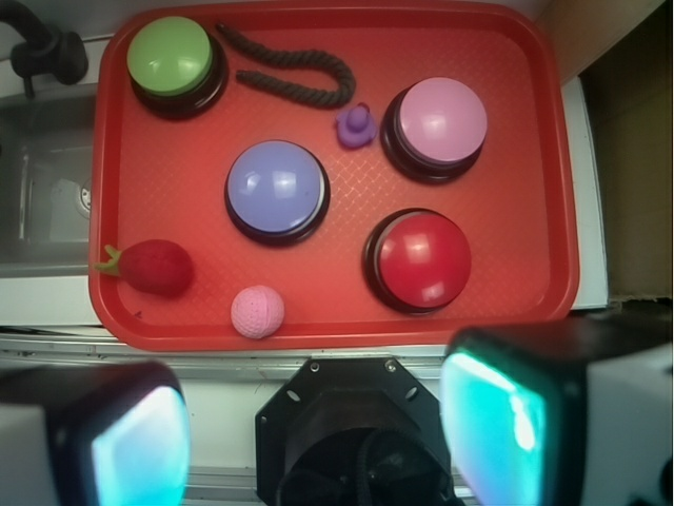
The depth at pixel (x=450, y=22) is 12.3 inches.
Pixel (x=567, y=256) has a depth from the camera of 11.4 inches.
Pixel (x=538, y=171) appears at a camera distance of 12.2 inches.
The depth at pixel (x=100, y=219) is 11.3 inches.
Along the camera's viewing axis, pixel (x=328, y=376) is 10.8 inches out.
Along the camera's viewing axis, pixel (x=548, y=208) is 12.0 inches out.
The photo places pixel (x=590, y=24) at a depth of 10.2 inches.
